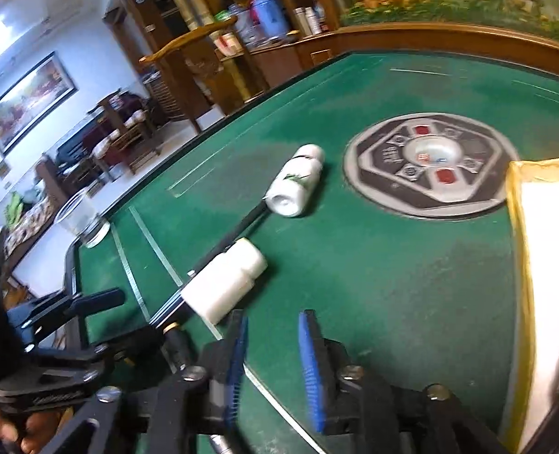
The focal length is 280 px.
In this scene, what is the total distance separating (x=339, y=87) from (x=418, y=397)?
50.7cm

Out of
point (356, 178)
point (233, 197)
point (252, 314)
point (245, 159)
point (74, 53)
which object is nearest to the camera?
point (252, 314)

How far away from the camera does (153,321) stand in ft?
0.696

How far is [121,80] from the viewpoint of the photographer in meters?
3.758

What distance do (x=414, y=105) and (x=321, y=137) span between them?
0.468 ft

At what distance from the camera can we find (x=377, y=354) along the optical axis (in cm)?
14.4

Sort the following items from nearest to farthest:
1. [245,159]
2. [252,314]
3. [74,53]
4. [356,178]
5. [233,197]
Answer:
[252,314] < [356,178] < [233,197] < [245,159] < [74,53]

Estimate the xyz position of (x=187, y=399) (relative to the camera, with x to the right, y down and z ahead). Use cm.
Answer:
(-2.5, 4.7, 6.4)

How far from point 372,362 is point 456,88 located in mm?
416

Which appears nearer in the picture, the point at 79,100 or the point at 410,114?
the point at 410,114

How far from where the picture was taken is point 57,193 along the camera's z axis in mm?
3183

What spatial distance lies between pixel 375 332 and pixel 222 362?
0.107m

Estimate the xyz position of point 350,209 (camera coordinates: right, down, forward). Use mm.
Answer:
(60, -15, 237)

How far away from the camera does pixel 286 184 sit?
23.9 cm

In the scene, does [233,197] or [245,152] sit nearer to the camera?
[233,197]

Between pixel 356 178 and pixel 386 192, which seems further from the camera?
pixel 356 178

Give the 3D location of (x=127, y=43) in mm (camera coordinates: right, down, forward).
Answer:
(-2435, -3043, 3402)

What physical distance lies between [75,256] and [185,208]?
0.228m

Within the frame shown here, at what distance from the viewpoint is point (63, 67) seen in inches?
121.77

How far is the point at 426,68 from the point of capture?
424mm

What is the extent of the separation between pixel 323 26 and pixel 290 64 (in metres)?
0.308

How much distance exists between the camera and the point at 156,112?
3.784 meters

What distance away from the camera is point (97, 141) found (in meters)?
2.998
